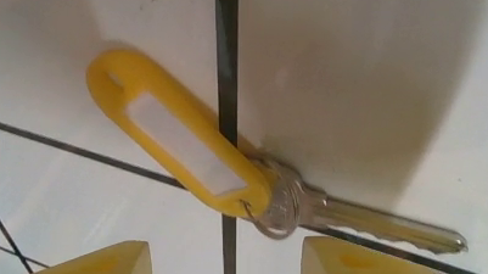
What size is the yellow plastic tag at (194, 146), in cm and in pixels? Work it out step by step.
Physical size ≈ 4.9 cm
Edges: (97, 57), (265, 210)
Size in the image = √((265 − 97)² + (210 − 57)²) = 227 px
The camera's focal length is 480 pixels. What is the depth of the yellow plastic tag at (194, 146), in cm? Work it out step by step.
Depth = focal length × physical size / size in the image = 480 × 4.9 / 227 = 10.4 cm
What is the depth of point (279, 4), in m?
0.075
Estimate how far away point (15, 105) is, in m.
0.126
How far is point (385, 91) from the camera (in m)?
0.078
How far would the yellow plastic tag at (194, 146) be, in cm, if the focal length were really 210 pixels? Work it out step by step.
Depth = focal length × physical size / size in the image = 210 × 4.9 / 227 = 4.5 cm
